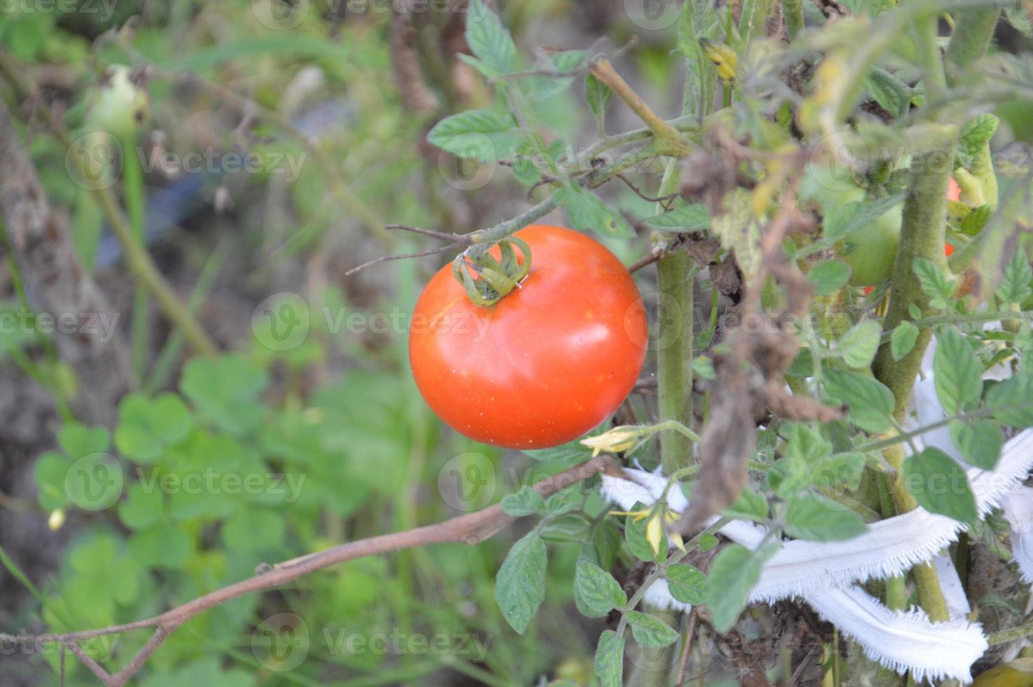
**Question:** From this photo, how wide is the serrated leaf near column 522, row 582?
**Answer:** 0.6 inches

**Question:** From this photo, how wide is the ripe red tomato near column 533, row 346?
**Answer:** 2.7 inches

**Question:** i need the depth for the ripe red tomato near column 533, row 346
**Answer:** 14.6 inches

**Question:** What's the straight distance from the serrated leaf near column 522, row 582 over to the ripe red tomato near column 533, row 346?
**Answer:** 3.0 inches

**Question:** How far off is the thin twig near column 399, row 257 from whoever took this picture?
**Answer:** 14.1 inches

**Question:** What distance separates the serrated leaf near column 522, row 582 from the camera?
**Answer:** 15.4 inches

